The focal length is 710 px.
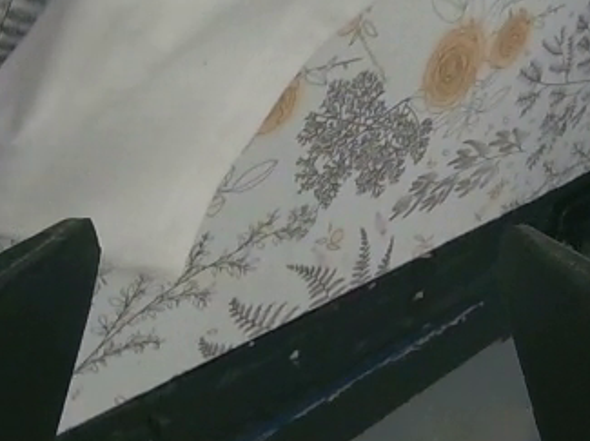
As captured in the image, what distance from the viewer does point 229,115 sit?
23.1 cm

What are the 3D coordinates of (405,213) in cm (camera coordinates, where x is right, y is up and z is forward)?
(5.3, 0.4, 34.4)

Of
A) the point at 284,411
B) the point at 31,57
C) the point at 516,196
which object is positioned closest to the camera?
the point at 31,57

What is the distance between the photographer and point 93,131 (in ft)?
0.662

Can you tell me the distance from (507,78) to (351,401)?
0.638ft

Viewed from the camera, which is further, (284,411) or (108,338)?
(284,411)

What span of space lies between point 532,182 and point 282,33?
24.6cm

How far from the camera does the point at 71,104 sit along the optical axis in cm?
16.9

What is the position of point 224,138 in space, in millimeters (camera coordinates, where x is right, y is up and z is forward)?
(-23, 27, 235)

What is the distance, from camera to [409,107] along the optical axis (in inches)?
11.89

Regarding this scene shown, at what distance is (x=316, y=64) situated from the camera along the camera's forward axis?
25.3 centimetres

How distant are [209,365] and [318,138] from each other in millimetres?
108

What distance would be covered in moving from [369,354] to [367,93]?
17.3 centimetres

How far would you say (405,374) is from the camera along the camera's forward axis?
43.6 centimetres

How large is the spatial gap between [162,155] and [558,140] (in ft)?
0.920

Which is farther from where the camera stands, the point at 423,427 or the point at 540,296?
the point at 423,427

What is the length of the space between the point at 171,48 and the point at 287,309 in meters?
0.157

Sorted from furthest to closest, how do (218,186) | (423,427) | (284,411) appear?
1. (423,427)
2. (284,411)
3. (218,186)

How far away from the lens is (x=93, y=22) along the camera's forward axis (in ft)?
0.531

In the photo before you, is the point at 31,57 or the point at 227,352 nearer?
the point at 31,57

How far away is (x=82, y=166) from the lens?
0.678ft

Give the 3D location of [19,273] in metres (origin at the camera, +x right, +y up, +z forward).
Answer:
(-0.043, -0.008, 0.112)

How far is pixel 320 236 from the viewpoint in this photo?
0.307 metres
